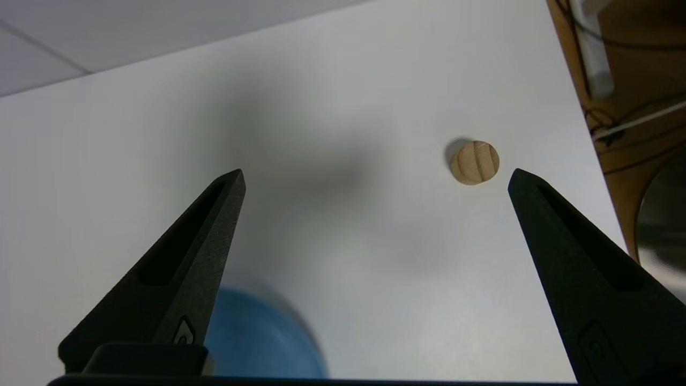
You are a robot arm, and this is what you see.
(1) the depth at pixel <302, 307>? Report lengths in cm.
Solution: 27.8 centimetres.
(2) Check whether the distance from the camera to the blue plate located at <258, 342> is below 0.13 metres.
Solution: No.
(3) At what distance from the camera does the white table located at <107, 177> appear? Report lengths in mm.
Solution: 299 millimetres.
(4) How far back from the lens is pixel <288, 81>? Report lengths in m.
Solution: 0.301 metres.
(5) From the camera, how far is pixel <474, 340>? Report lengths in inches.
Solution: 10.6 inches.
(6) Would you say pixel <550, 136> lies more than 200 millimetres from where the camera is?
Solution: Yes.
